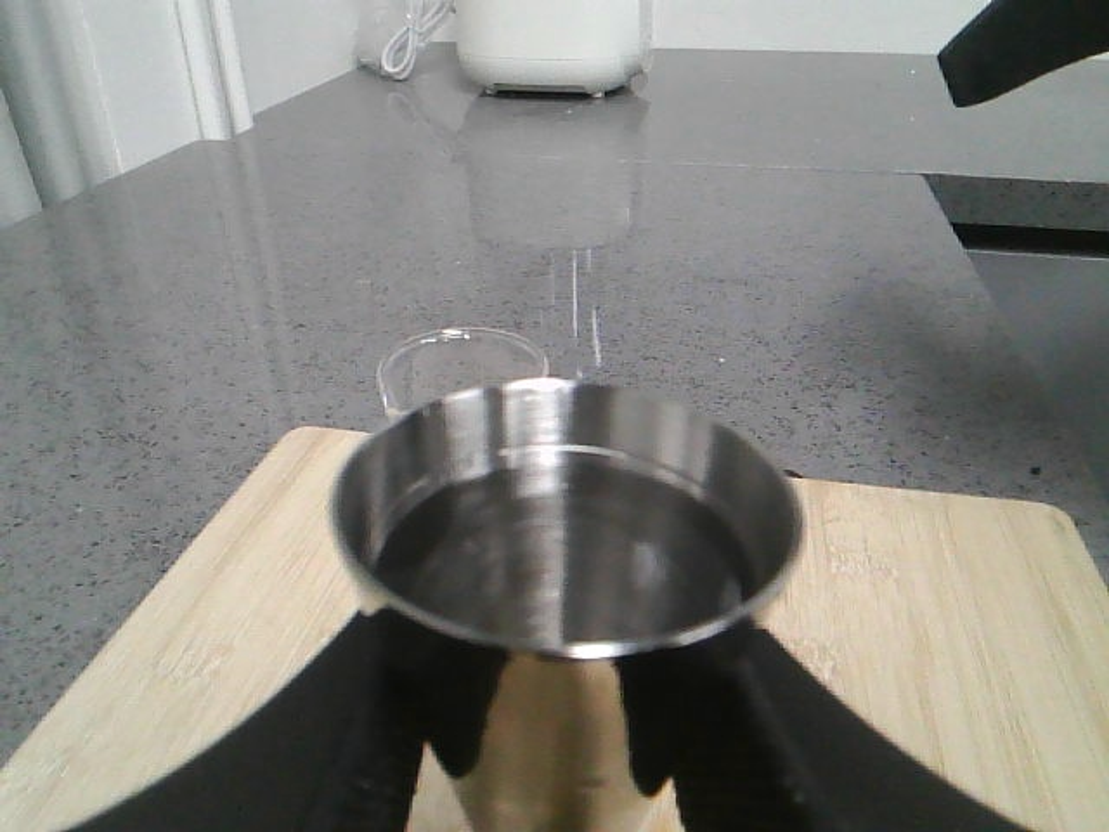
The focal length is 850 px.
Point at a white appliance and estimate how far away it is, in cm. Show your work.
Location: (517, 44)
Edge pixels: (458, 47), (648, 47)
Apparent span = 648 − 458 = 190 px
True span ≈ 21.0 cm
Depth = focal length × true span / apparent span = 850 × 21.0 / 190 = 93.9 cm
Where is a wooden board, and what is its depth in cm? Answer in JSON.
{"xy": [948, 614], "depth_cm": 24.6}
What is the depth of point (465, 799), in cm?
9.1
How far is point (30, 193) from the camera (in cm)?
61.3
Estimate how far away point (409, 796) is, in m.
0.098
